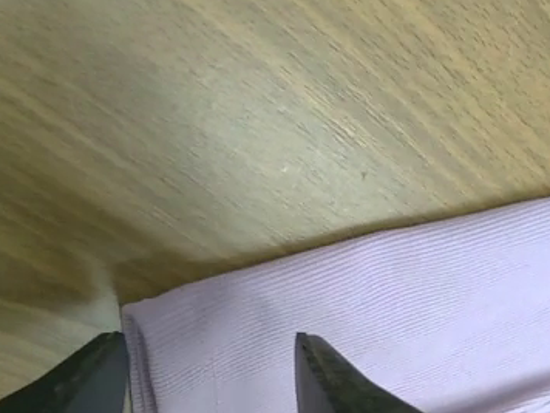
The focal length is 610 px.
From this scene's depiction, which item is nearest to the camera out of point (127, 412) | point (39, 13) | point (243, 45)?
point (127, 412)

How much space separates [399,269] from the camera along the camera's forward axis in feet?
0.655

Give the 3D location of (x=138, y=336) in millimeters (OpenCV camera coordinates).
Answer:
(-38, 36, 164)

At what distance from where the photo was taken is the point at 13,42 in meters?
0.136

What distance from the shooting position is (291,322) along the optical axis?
0.615ft

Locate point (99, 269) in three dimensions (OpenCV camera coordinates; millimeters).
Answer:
(-47, 17, 158)

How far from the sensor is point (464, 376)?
22.9 cm

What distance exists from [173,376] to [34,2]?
0.088 meters

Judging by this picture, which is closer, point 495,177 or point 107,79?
point 107,79

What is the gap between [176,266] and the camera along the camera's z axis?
0.167 meters

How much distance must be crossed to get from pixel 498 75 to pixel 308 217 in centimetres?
7.3

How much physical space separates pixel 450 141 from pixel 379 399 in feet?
0.373

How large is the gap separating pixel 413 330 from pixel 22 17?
15.4 cm

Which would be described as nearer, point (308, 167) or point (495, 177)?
point (308, 167)

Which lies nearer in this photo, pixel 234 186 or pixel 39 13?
pixel 39 13

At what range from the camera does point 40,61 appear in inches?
5.48

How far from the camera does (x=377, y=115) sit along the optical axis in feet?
0.591

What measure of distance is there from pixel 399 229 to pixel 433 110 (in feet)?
0.122

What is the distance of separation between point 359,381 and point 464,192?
108mm

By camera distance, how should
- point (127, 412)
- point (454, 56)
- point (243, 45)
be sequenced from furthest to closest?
point (454, 56) → point (243, 45) → point (127, 412)

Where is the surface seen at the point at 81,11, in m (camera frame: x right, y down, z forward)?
(-0.044, -0.044, 0.140)

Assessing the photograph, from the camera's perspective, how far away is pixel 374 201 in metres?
0.188

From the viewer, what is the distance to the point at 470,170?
200mm
